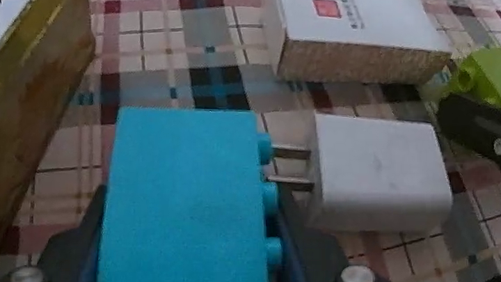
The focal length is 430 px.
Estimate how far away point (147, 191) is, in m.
0.100
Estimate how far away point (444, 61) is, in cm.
16.1
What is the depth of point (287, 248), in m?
0.089
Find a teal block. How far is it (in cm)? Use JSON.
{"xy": [182, 275], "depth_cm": 8.6}
